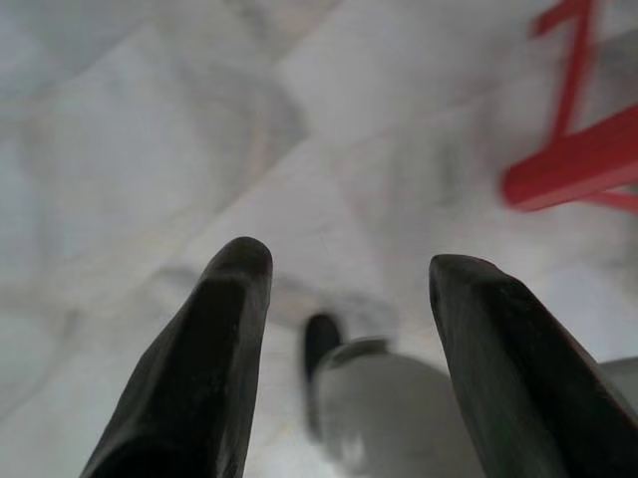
[request] How far back from the lens is the surface at (296,413)?
[a] 63 cm
[b] 20 cm
[c] 43 cm
[d] 29 cm
[reply] [a] 63 cm
[request] How far back from the lens is the surface at (150,306)?
[a] 40 cm
[b] 63 cm
[reply] [b] 63 cm
[request] How far back from the lens is the surface at (299,327)?
[a] 64 cm
[b] 118 cm
[reply] [a] 64 cm
